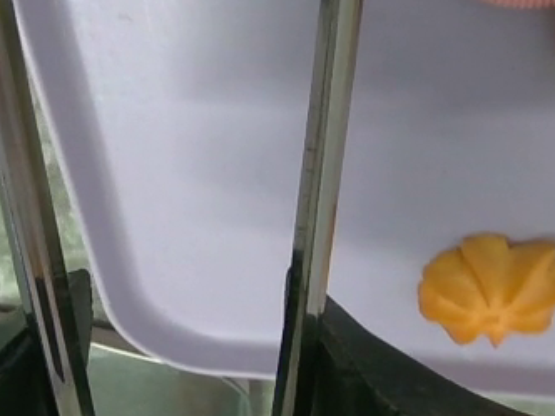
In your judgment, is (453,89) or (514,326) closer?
(453,89)

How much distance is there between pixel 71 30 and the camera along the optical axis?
0.543 feet

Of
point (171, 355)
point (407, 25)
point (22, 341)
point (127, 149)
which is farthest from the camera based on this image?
point (171, 355)

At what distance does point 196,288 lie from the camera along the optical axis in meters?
0.226

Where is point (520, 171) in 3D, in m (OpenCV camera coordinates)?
(0.064, -0.010, 0.181)

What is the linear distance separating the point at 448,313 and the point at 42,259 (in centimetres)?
14.3

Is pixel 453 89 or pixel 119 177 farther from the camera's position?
pixel 119 177

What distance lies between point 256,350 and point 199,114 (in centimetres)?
9.9

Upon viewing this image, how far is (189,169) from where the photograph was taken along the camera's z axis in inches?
7.60

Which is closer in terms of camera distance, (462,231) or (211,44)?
(211,44)

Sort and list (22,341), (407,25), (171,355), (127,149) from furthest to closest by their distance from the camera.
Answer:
(171,355) > (127,149) > (407,25) > (22,341)

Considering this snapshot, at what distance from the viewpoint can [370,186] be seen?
19.0cm

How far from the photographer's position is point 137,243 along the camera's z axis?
0.215 metres

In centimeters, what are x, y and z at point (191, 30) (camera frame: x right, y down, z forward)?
(-2.2, -4.4, 16.3)

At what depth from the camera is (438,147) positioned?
0.587ft

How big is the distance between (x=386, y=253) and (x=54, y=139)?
10.5 centimetres

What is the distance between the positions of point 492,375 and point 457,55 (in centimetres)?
12.1

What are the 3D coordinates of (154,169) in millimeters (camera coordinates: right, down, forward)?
(-37, -11, 194)

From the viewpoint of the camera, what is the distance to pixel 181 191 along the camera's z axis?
0.650 ft

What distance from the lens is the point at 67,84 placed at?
17.5 cm

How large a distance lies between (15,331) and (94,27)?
0.303 feet

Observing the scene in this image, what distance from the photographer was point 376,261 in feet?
0.685
